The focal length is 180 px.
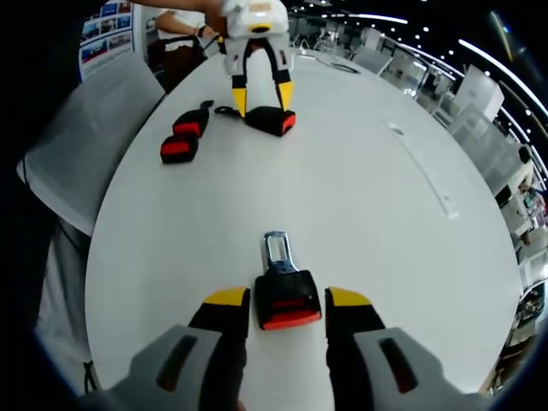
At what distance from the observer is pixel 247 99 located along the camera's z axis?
0.344m

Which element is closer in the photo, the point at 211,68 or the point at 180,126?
the point at 180,126

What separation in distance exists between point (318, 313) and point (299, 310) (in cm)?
1.6

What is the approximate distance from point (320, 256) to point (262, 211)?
3.01 inches

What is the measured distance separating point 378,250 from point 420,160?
0.290m

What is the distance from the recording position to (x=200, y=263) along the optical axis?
0.510ft

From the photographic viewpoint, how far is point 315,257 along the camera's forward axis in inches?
6.78

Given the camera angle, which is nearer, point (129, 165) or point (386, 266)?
point (386, 266)

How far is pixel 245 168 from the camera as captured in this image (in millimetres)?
225

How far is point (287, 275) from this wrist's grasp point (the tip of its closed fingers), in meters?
0.013

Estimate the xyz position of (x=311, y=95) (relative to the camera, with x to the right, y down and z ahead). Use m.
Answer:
(0.079, -0.292, 0.395)

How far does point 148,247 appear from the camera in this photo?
0.504 ft

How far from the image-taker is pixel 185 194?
7.68 inches

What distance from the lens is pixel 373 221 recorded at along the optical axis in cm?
20.3

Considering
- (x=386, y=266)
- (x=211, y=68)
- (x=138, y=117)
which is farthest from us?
(x=211, y=68)

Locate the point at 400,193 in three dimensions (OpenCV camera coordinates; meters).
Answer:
(0.187, -0.026, 0.238)

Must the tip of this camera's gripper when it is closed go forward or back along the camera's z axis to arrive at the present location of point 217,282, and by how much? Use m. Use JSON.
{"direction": "forward", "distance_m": 0.023}

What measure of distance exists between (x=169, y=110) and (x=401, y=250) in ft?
1.664

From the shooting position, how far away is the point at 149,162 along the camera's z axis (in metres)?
0.219

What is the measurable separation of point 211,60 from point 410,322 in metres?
1.154

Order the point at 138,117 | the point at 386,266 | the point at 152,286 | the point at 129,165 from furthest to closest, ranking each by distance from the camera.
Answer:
the point at 138,117 > the point at 129,165 > the point at 386,266 > the point at 152,286

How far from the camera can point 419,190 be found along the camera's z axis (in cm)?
25.1

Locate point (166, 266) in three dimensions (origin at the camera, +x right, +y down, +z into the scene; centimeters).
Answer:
(-11.3, 5.7, 14.7)

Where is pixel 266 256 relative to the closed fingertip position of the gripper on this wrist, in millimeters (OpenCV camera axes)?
(-17, -17, 42)

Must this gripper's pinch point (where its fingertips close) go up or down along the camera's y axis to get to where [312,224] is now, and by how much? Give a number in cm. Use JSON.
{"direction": "up", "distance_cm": 4.5}

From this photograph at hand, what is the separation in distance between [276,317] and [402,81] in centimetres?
680.7

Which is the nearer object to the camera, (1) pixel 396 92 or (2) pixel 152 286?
(2) pixel 152 286
